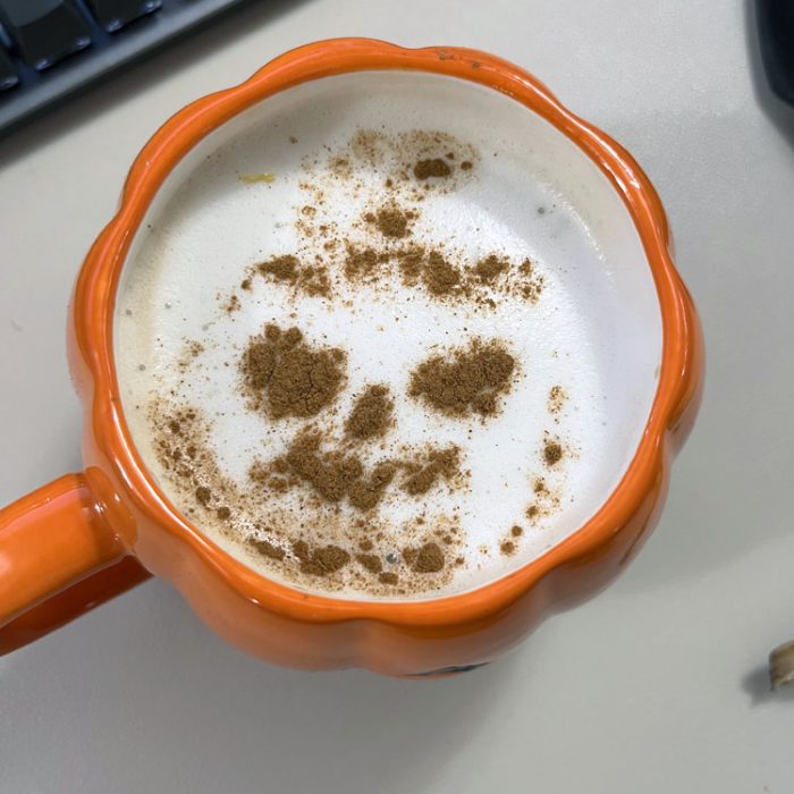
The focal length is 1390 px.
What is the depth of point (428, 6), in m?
0.280
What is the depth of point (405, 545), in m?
0.224
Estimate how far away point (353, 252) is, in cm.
23.7
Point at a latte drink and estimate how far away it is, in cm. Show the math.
Pixel: (387, 336)
Edge pixels: (115, 345), (659, 327)
Apparent span = sqrt((659 - 115)^2 + (345 - 327)^2) = 544 px
Real span: about 9.0 cm
Distance = focal length * real span / apparent span = 1390 * 9.0 / 544 = 23.0 cm
